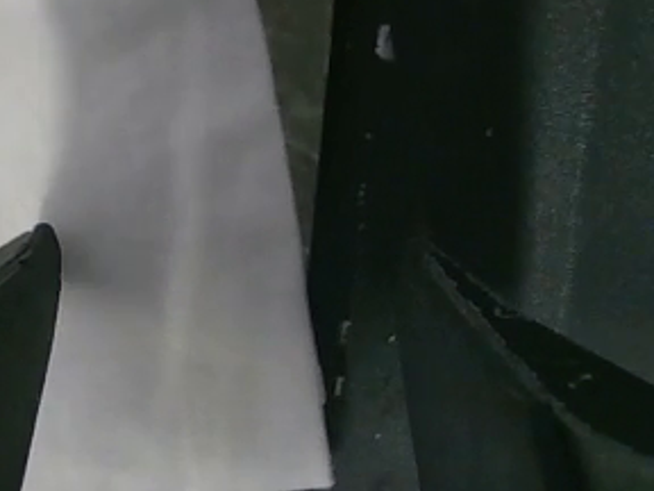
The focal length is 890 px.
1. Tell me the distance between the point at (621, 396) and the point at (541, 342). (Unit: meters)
0.016m
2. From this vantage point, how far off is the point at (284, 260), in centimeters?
15.6cm
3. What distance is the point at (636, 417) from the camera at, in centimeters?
8.1cm
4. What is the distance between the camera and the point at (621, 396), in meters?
0.087m
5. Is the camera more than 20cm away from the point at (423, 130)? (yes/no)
no
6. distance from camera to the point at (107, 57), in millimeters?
140mm
